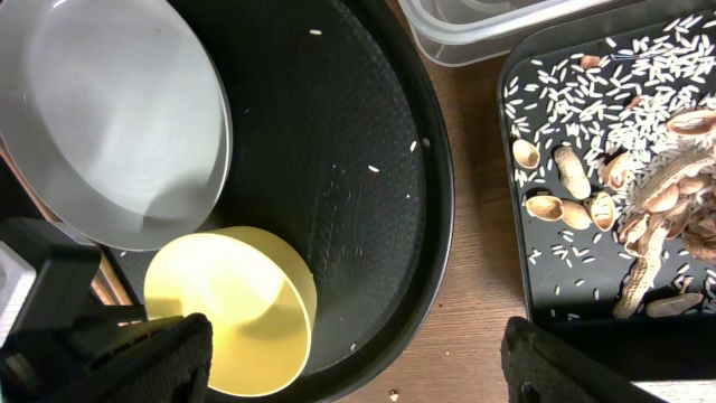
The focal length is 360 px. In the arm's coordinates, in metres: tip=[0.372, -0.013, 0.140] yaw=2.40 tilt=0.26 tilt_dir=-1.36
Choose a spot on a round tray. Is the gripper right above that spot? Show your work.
Round tray: pixel (331, 94)
Going straight down, the gripper lands at: (404, 195)
Offset right in the picture ≈ -0.048 m
Offset up in the picture ≈ 0.061 m
Picture right, in the arm's axes = (cos(yaw), sin(yaw)) = (cos(2.40), sin(2.40)) = (-0.737, 0.675)
Picture up, in the arm's axes = (-sin(yaw), cos(yaw)) = (-0.675, -0.737)
Move = offset right × picture right + offset up × picture up = -0.048 × (-0.737, 0.675) + 0.061 × (-0.675, -0.737) = (-0.006, -0.077) m
Goal = tip + move = (0.372, -0.013) + (-0.006, -0.077) = (0.366, -0.090) m
Distance to move = √((-0.006)² + (-0.077)²) = 0.077 m
Lined up (within 0.02 m)? 0.077 ≥ 0.02, so no
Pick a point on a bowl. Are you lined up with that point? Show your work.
Bowl: pixel (227, 273)
Going straight down, the gripper lands at: (404, 195)
Offset right in the picture ≈ -0.130 m
Offset up in the picture ≈ -0.069 m
Picture right, in the arm's axes = (cos(yaw), sin(yaw)) = (cos(2.40), sin(2.40)) = (-0.737, 0.675)
Picture up, in the arm's axes = (-sin(yaw), cos(yaw)) = (-0.675, -0.737)
Move = offset right × picture right + offset up × picture up = -0.130 × (-0.737, 0.675) + (-0.069) × (-0.675, -0.737) = (0.142, -0.037) m
Goal = tip + move = (0.372, -0.013) + (0.142, -0.037) = (0.514, -0.050) m
Distance to move = √(0.142² + (-0.037)²) = 0.147 m
Lined up (within 0.02 m)? 0.147 ≥ 0.02, so no
